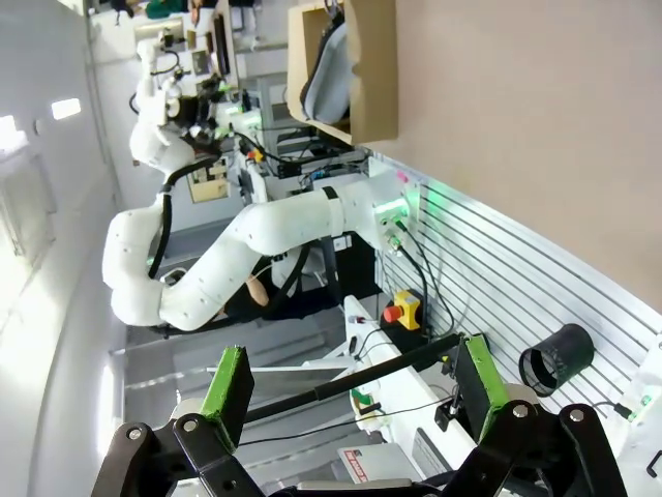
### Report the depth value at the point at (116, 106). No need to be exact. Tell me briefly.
Somewhere near 497 centimetres.

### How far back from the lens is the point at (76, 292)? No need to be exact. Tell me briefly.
It's roughly 296 centimetres from the lens.

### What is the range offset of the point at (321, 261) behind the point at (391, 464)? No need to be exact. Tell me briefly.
My estimate is 192 centimetres.

